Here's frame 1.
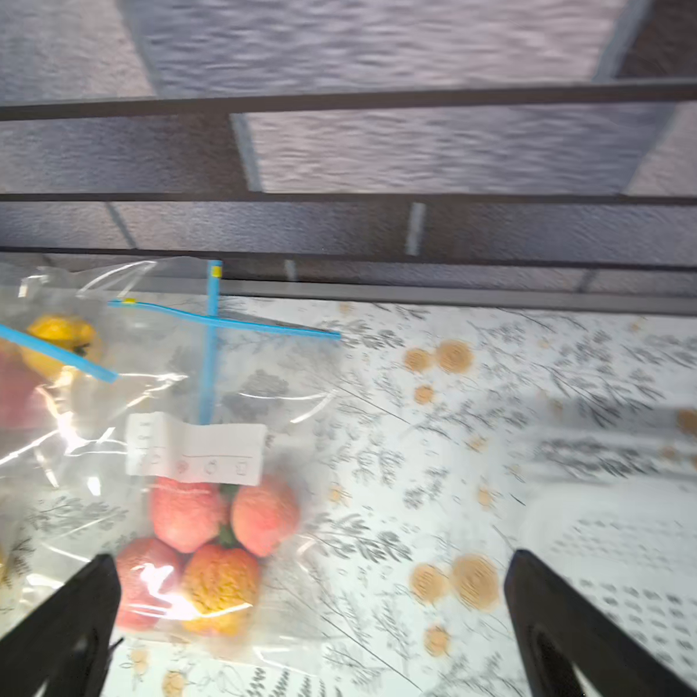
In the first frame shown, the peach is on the left.
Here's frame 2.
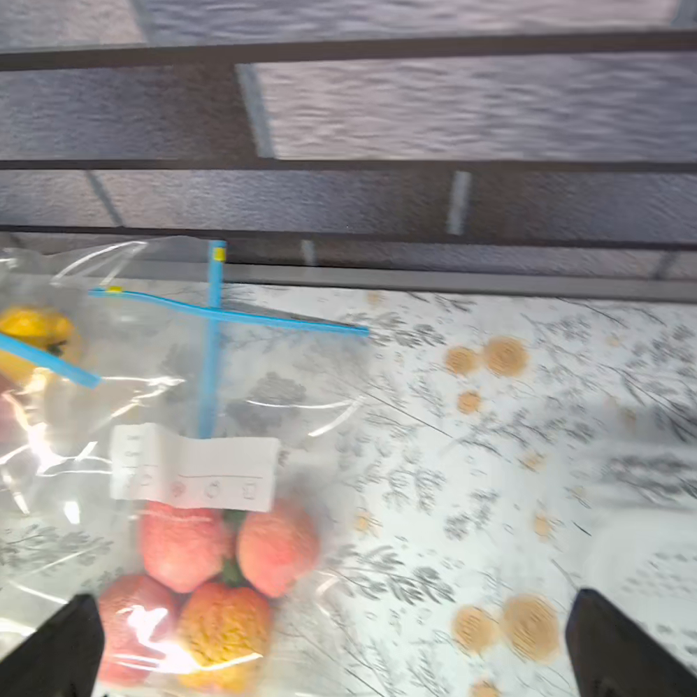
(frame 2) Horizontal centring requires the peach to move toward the right.
